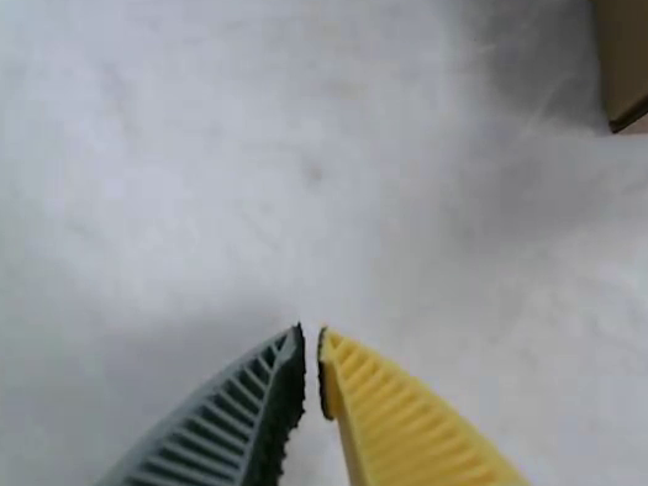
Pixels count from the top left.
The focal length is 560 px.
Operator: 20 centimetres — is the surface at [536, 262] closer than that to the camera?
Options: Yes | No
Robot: Yes
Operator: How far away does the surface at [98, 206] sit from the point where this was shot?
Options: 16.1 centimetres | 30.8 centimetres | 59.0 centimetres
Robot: 16.1 centimetres
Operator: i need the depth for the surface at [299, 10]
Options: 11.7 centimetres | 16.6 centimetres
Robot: 16.6 centimetres
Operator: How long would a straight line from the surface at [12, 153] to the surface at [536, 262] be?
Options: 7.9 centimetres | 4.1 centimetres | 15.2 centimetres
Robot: 15.2 centimetres
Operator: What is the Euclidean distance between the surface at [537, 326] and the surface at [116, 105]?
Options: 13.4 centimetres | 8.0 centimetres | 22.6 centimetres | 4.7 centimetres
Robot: 13.4 centimetres
